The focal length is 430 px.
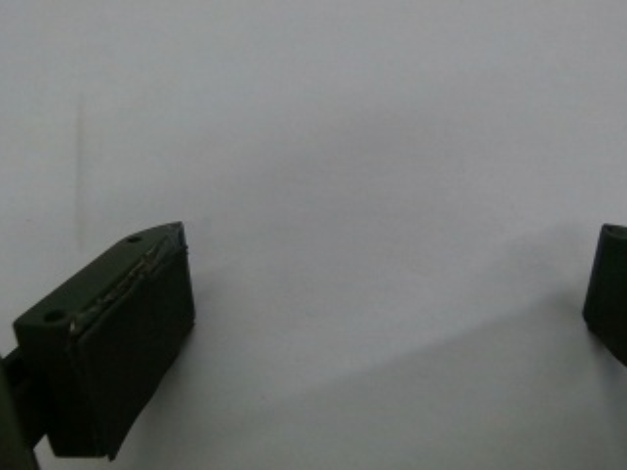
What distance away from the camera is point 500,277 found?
0.340 feet

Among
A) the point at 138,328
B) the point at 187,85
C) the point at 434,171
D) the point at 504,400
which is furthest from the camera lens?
the point at 187,85

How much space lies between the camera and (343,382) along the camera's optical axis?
9.8cm

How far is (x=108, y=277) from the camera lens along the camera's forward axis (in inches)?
2.69

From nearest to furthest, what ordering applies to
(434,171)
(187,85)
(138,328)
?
(138,328) < (434,171) < (187,85)

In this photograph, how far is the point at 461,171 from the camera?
11.7 cm

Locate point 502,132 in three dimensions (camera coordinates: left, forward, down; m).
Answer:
(-0.056, 0.121, -0.030)

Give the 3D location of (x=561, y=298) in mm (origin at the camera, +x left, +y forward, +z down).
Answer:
(-61, 100, 16)

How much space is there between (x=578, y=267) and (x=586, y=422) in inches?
1.44

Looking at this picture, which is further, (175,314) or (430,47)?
(430,47)

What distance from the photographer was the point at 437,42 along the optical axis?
5.44 inches

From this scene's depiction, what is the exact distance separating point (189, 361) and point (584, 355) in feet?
0.306

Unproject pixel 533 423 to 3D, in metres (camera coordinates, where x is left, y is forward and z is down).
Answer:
(-0.049, 0.090, 0.042)

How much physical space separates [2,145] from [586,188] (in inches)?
6.77

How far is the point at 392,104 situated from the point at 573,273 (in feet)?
0.229

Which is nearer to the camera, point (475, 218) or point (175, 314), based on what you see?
point (175, 314)

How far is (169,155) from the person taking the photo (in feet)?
0.423

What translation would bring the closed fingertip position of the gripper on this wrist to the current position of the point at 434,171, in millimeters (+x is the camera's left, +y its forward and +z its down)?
(-16, 7, -20)

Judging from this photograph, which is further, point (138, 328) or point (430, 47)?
point (430, 47)

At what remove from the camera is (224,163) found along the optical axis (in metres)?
0.126

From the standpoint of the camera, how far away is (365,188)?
118mm

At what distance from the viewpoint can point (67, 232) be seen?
0.398ft

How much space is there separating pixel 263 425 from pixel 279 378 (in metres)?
0.010

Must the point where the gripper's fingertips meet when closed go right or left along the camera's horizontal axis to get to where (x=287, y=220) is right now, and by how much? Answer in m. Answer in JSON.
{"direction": "left", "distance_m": 0.025}

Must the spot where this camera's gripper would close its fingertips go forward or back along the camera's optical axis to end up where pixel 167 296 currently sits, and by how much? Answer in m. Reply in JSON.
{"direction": "back", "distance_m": 0.029}

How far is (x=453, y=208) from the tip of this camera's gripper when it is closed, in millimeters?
22
